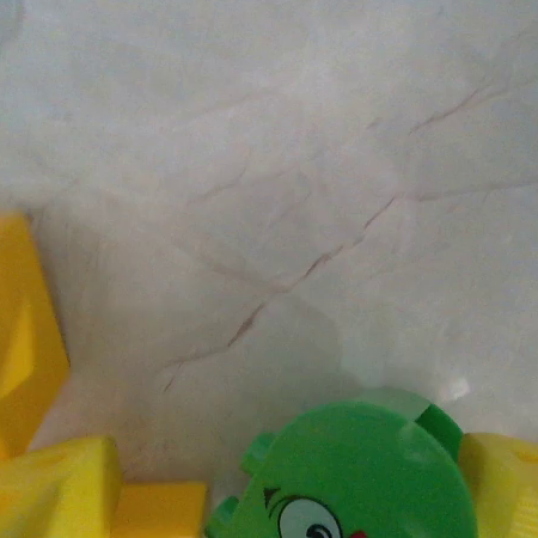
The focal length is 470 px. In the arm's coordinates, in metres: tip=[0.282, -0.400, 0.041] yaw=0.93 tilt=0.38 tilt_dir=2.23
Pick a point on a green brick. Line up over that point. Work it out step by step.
Green brick: pixel (349, 502)
Going straight down, the gripper lands at: (287, 458)
Gap right in the image ~ 0.009 m
Gap up in the image ~ -0.002 m
Image right, in the arm's axes = (cos(yaw), sin(yaw)) = (cos(0.93), sin(0.93)) = (0.598, 0.802)
Image up, in the arm's axes = (-sin(yaw), cos(yaw)) = (-0.802, 0.598)
Move = gap right * image right + gap up * image up = 0.009 * (0.598, 0.802) + (-0.002) * (-0.802, 0.598) = (0.007, 0.006) m
Goal = tip + move = (0.282, -0.400) + (0.007, 0.006) = (0.289, -0.394) m
Length of the move = sqrt(0.007**2 + 0.006**2) = 0.009 m
Lined up before the move (within 0.02 m)? 0.009 < 0.02, so yes
